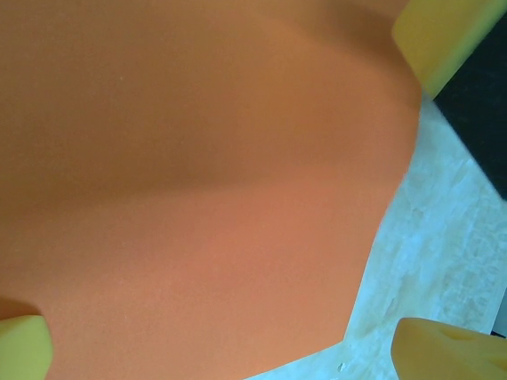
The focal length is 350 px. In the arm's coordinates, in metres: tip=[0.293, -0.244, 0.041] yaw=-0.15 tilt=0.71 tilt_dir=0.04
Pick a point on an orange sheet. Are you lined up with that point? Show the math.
Orange sheet: at (181, 159)
Spot straight below the gripper: (161, 286)
Gap right in the picture: about 0.009 m
Gap up in the picture: about 0.041 m
Picture right, in the arm's axes = (cos(yaw), sin(yaw)) = (cos(-0.15), sin(-0.15)) = (0.989, -0.149)
Picture up, in the arm's axes = (-sin(yaw), cos(yaw)) = (0.149, 0.989)
Move = gap right * picture right + gap up * picture up = 0.009 * (0.989, -0.149) + 0.041 * (0.149, 0.989) = (0.015, 0.039) m
Target = tip + move = (0.293, -0.244) + (0.015, 0.039) = (0.308, -0.205) m
Distance to move = sqrt(0.015^2 + 0.039^2) = 0.042 m
Lined up (within 0.02 m)? 0.042 >= 0.02, so no
